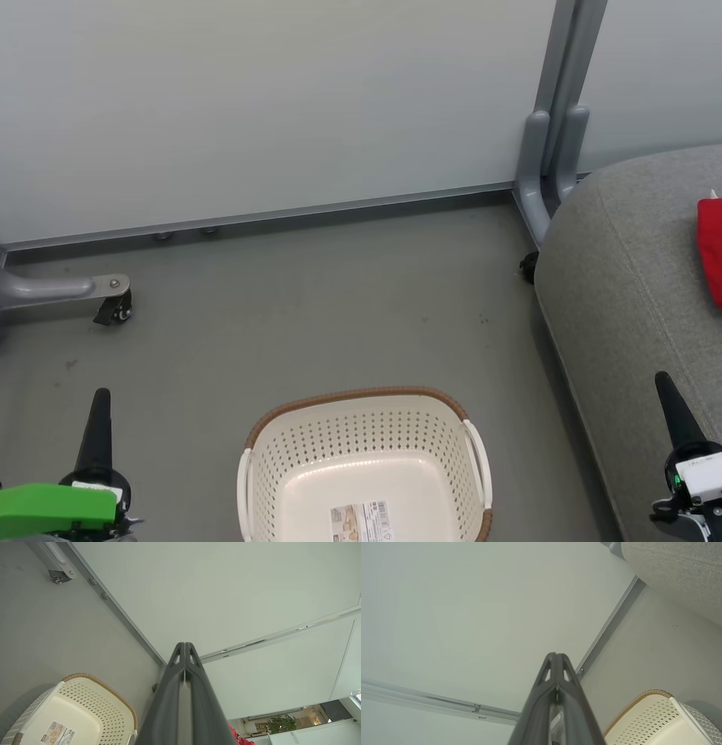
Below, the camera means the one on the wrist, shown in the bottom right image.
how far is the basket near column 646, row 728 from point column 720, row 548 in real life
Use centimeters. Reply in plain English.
The distance separating point column 720, row 548 and the basket near column 646, row 728 is roughly 44.4 cm.
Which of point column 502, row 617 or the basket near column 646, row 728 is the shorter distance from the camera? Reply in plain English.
Depth-wise, of point column 502, row 617 and the basket near column 646, row 728, the nearer is the basket near column 646, row 728.
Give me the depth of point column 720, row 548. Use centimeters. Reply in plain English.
Point column 720, row 548 lies at roughly 17.5 cm from the camera.
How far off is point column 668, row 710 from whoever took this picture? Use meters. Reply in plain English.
Measured from the camera, point column 668, row 710 is 0.417 m away.
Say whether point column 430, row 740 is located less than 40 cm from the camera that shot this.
No
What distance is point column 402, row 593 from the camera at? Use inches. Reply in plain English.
The distance between the lens and point column 402, row 593 is 26.3 in.
